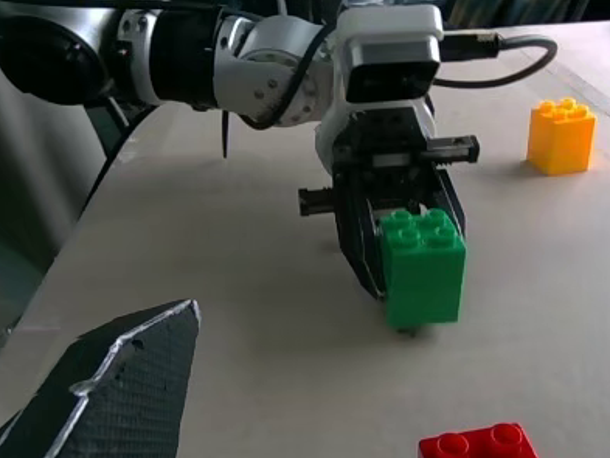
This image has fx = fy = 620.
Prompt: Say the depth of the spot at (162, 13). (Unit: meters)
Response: 0.383m.

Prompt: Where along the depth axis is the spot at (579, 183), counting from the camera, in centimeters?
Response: 37.2cm.

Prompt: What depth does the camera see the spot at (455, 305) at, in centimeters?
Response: 25.3cm.

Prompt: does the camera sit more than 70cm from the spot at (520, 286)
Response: Nope.

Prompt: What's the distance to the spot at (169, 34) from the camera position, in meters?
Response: 0.378m.

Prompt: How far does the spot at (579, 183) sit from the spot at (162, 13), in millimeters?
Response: 277mm.

